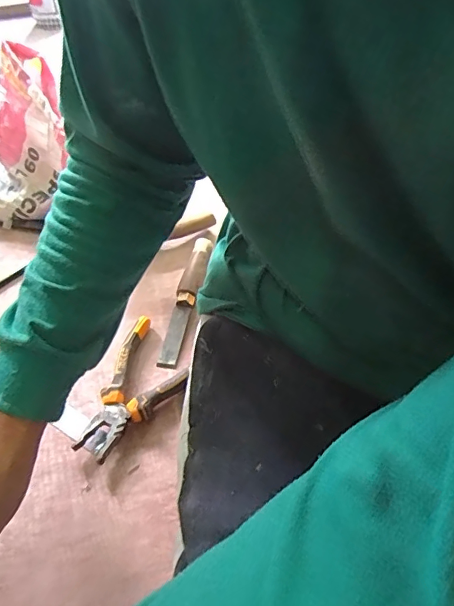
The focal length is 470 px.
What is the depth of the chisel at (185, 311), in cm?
62.4
